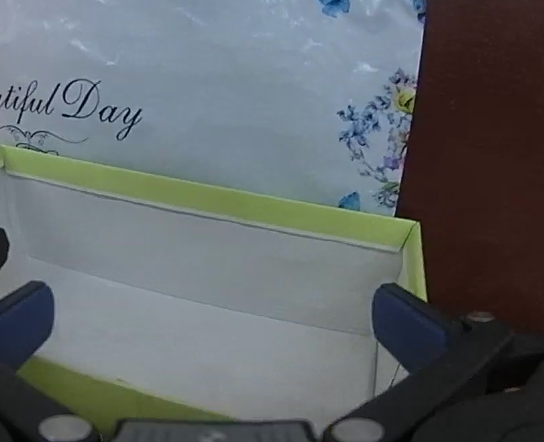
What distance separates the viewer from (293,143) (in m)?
0.274

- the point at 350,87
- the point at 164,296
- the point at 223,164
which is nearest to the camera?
the point at 350,87

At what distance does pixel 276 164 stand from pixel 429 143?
0.286ft

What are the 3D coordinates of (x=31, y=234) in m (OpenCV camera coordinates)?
(-0.169, 0.013, 0.325)

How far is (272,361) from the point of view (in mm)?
292

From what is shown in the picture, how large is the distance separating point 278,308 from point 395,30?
7.06 inches

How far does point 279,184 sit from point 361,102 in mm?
66

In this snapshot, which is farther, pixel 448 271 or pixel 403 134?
pixel 448 271

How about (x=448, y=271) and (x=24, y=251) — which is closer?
(x=448, y=271)

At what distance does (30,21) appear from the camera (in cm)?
26.5

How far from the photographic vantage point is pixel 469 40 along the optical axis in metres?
0.238

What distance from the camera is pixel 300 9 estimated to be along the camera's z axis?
9.61 inches

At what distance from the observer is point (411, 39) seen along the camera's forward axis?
0.243m

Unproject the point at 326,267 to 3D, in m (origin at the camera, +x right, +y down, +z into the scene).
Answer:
(0.032, 0.027, 0.291)

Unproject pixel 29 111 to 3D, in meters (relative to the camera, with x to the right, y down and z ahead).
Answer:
(-0.157, -0.070, 0.292)

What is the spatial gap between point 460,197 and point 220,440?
246mm

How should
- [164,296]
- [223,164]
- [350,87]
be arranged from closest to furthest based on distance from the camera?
[350,87] < [223,164] < [164,296]

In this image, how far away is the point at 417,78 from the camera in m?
0.251

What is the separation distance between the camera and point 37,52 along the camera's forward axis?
0.273 meters

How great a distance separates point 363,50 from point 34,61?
0.655 feet

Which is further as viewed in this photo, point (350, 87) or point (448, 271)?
point (448, 271)

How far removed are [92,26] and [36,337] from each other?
21.4cm

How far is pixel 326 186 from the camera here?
0.922 feet
